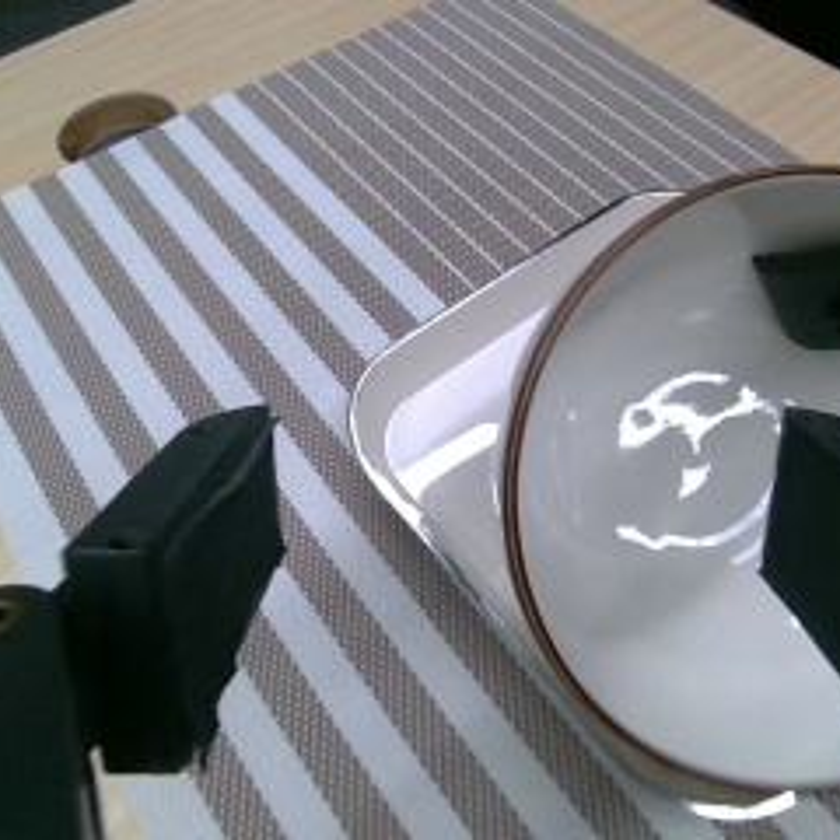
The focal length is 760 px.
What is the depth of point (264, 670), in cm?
19.5
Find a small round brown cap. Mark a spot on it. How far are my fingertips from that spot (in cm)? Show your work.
Where the fingertips would meet: at (523, 470), depth ≈ 11.4 cm
Small round brown cap: at (117, 124), depth ≈ 31.7 cm
Forward = object depth - fingertip depth = 31.7 - 11.4 = 20.3 cm
Right of the fingertips ≈ -15.3 cm
Down from the fingertips ≈ -13.2 cm
Distance = √(forward² + right² + down²) = √(20.3² + (-15.3)² + (-13.2)²) = 28.6 cm
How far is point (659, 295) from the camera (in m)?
0.162
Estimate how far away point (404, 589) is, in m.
0.205
